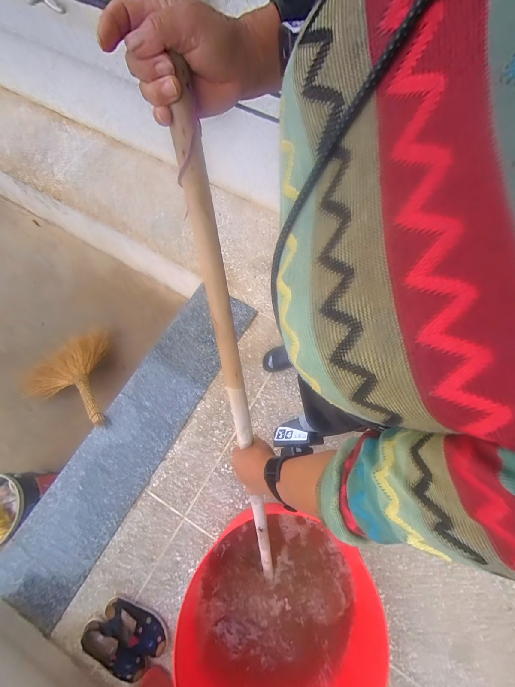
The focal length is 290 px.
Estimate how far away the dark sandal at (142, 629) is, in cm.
92.4
